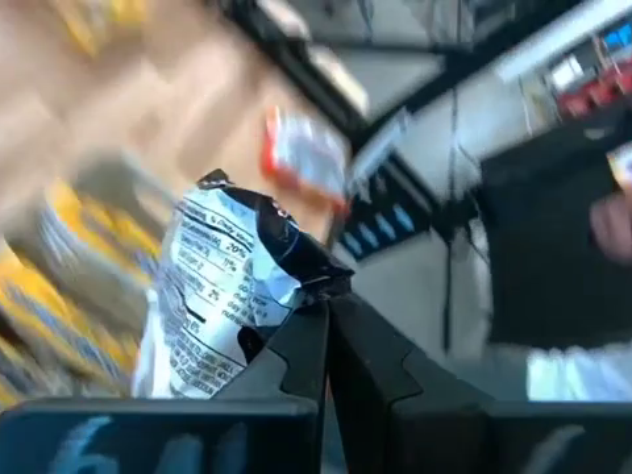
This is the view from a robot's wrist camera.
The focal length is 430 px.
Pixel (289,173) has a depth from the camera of 56.0 centimetres.
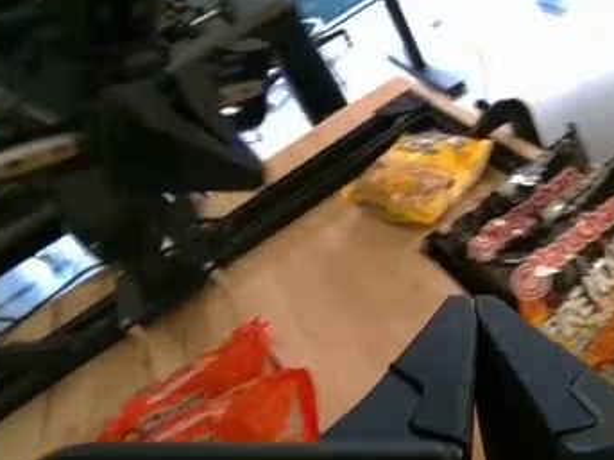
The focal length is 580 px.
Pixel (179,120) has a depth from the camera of 29.5 centimetres.
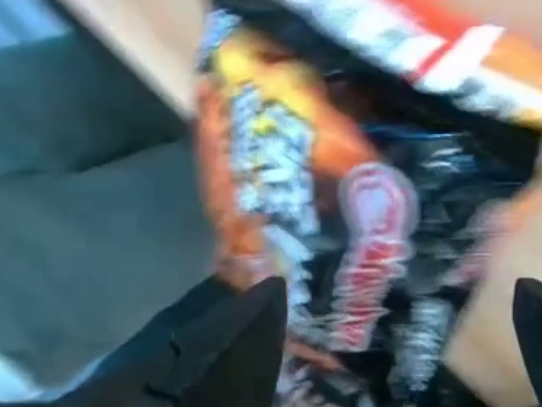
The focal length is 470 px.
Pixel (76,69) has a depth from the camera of 71.8 centimetres.
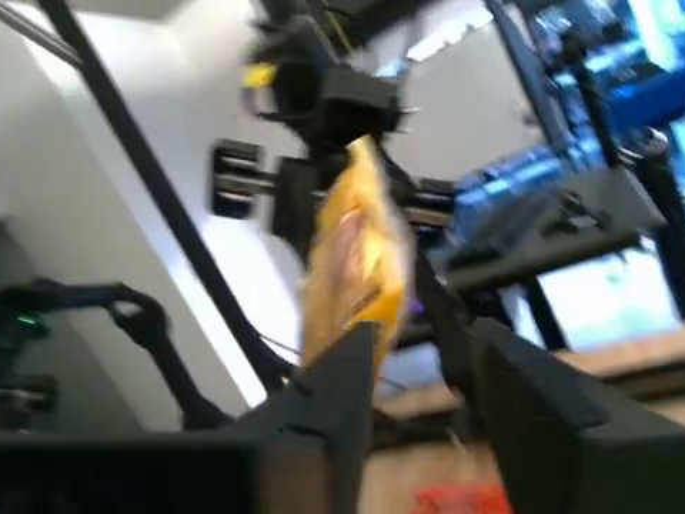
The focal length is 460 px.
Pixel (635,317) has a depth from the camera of 235.0 centimetres.
